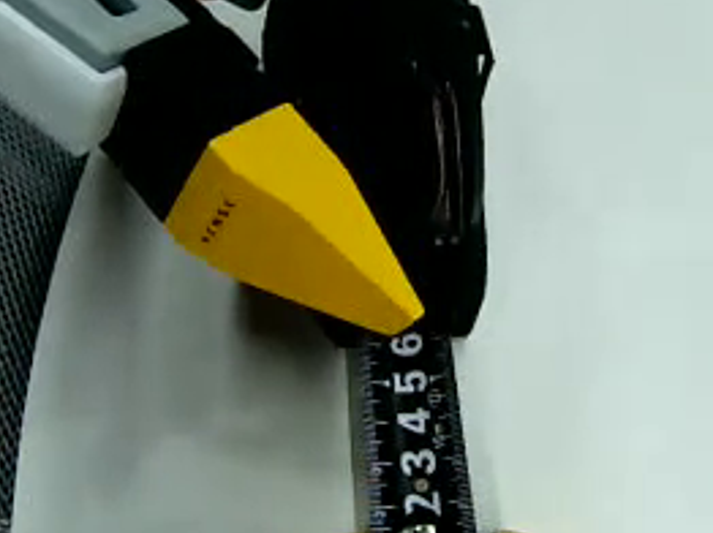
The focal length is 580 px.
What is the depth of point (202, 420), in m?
0.147
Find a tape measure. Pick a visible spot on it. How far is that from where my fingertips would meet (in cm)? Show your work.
Where the fingertips would meet: pixel (447, 511), depth ~ 12.5 cm
Tape measure: pixel (420, 526), depth ~ 10.8 cm
Forward = object depth - fingertip depth = 10.8 - 12.5 = -1.7 cm
Right of the fingertips ~ -0.6 cm
Down from the fingertips ~ -0.5 cm
Distance = sqrt(forward**2 + right**2 + down**2) = sqrt((-1.7)**2 + (-0.6)**2 + (-0.5)**2) = 1.9 cm
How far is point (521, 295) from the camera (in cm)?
16.3
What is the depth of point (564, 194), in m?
0.181
